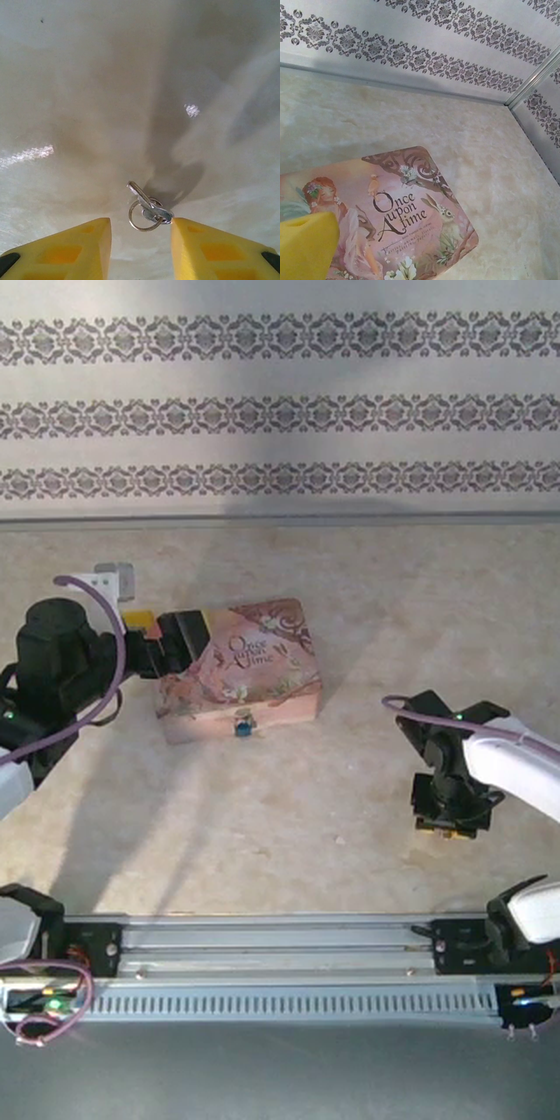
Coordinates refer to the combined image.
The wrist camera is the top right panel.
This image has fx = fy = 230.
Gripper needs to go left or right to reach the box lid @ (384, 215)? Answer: left
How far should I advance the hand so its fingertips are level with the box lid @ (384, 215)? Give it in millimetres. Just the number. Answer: 142
